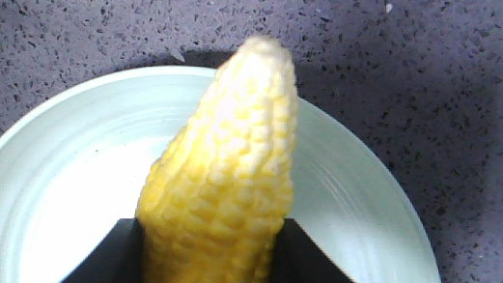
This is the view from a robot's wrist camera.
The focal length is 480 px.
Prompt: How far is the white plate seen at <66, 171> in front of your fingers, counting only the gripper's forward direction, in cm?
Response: About 8.3 cm.

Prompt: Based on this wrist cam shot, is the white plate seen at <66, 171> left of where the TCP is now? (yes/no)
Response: Yes.

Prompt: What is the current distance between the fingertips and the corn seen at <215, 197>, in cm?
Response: Distance is 2.2 cm.

